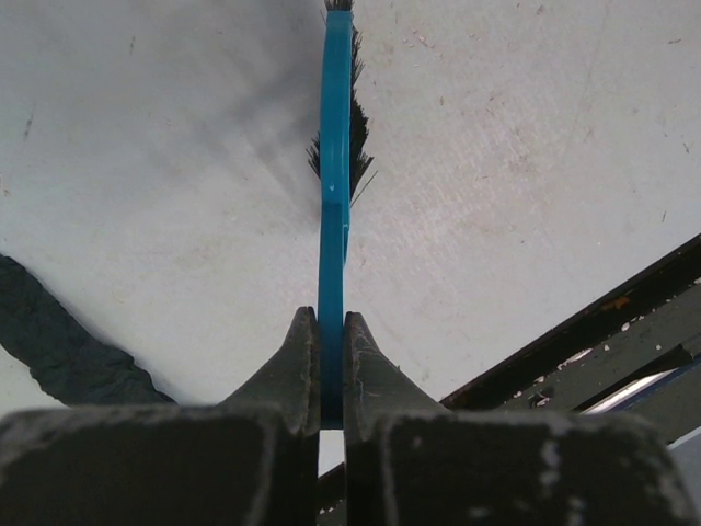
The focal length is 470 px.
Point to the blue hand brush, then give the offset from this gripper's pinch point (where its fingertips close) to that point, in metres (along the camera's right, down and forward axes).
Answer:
(335, 164), offset (-0.001, -0.050, 0.004)

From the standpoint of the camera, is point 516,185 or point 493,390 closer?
point 516,185

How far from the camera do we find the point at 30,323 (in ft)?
0.759

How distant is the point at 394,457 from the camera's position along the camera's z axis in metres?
0.034

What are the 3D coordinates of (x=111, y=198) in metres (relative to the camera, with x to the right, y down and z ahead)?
(-0.116, -0.031, 0.224)

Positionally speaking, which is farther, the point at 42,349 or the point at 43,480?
the point at 42,349

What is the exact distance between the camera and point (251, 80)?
214mm

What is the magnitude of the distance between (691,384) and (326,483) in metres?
0.345

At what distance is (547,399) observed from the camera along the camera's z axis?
0.317 metres

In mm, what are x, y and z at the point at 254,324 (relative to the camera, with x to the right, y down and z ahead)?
(-54, 35, 262)

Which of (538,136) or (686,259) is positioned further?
(686,259)

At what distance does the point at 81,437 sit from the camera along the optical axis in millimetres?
33

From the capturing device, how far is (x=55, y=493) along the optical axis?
0.100ft

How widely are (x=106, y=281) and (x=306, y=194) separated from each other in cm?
11.2

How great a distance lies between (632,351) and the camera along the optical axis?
312mm

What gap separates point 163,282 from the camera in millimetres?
244

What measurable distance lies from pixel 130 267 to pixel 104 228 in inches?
0.92

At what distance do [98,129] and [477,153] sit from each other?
18.4 centimetres
